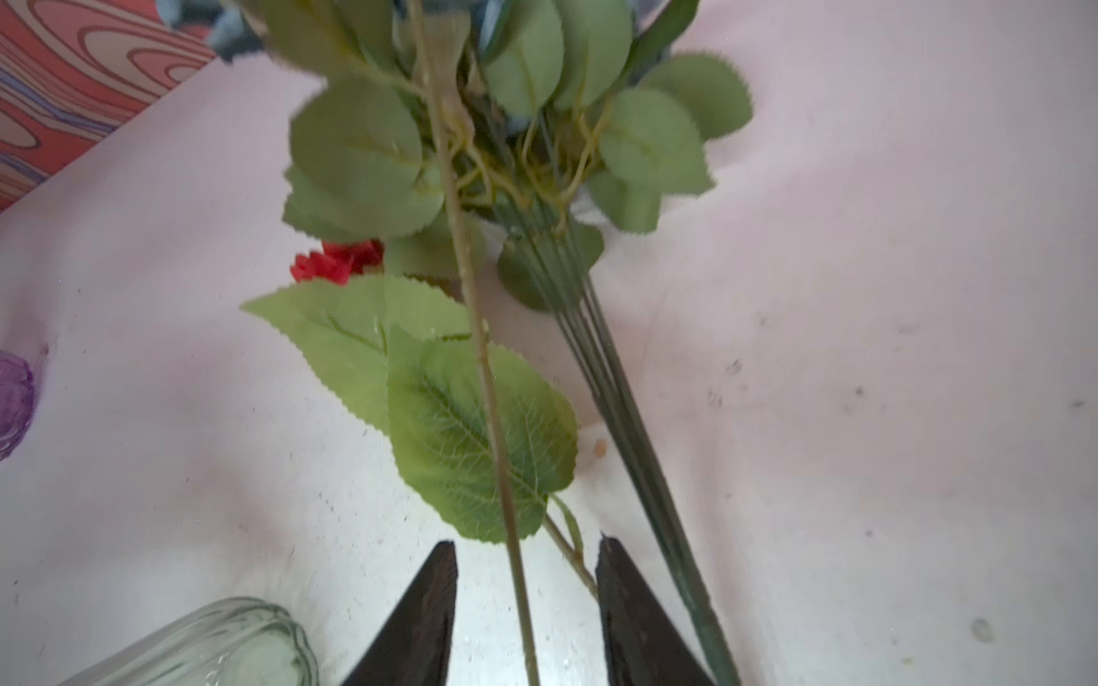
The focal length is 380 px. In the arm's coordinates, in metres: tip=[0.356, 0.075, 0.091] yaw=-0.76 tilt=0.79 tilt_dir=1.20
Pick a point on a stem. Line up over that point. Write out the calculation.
Stem: at (573, 555)
Going straight down, the gripper lands at: (588, 510)
Error right in the image ≈ -0.007 m
Error up in the image ≈ -0.016 m
Image right, in the arm's axes = (cos(yaw), sin(yaw)) = (cos(-0.76), sin(-0.76)) = (0.725, -0.689)
Image up, in the arm's axes = (-sin(yaw), cos(yaw)) = (0.689, 0.725)
Move = error right * image right + error up * image up = -0.007 * (0.725, -0.689) + (-0.016) * (0.689, 0.725) = (-0.016, -0.007) m
Goal = tip + move = (0.356, 0.075) + (-0.016, -0.007) = (0.340, 0.068) m
Distance to move = sqrt((-0.016)^2 + (-0.007)^2) = 0.017 m
Lined up before moving (within 0.02 m)? 0.017 < 0.02, so yes
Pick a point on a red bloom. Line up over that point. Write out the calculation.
Red bloom: at (345, 260)
Going straight down, the gripper lands at: (588, 510)
Error right in the image ≈ -0.072 m
Error up in the image ≈ 0.089 m
Image right, in the arm's axes = (cos(yaw), sin(yaw)) = (cos(-0.76), sin(-0.76)) = (0.725, -0.689)
Image up, in the arm's axes = (-sin(yaw), cos(yaw)) = (0.689, 0.725)
Move = error right * image right + error up * image up = -0.072 * (0.725, -0.689) + 0.089 * (0.689, 0.725) = (0.009, 0.114) m
Goal = tip + move = (0.356, 0.075) + (0.009, 0.114) = (0.365, 0.189) m
Distance to move = sqrt(0.009^2 + 0.114^2) = 0.114 m
Lined up before moving (within 0.02 m)? 0.114 >= 0.02, so no
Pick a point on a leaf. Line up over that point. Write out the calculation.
Leaf: at (649, 144)
Going straight down, the gripper lands at: (588, 510)
Error right in the image ≈ 0.038 m
Error up in the image ≈ 0.122 m
Image right, in the arm's axes = (cos(yaw), sin(yaw)) = (cos(-0.76), sin(-0.76)) = (0.725, -0.689)
Image up, in the arm's axes = (-sin(yaw), cos(yaw)) = (0.689, 0.725)
Move = error right * image right + error up * image up = 0.038 * (0.725, -0.689) + 0.122 * (0.689, 0.725) = (0.112, 0.062) m
Goal = tip + move = (0.356, 0.075) + (0.112, 0.062) = (0.468, 0.137) m
Distance to move = sqrt(0.112^2 + 0.062^2) = 0.128 m
Lined up before moving (within 0.02 m)? 0.128 >= 0.02, so no
